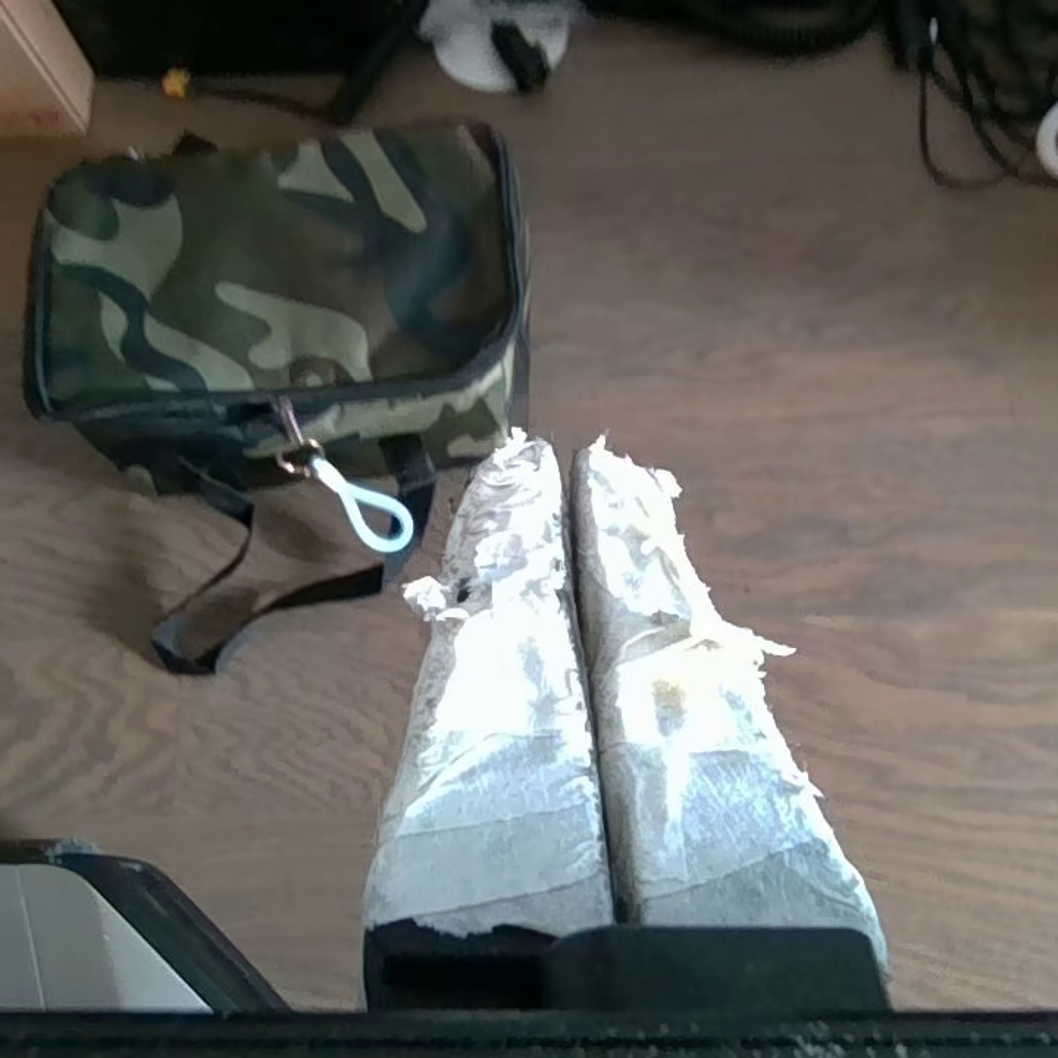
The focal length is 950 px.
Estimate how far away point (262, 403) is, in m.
0.574
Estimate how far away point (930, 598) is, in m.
0.663
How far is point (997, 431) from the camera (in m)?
0.694
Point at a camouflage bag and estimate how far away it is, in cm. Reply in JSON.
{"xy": [271, 281], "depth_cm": 59.1}
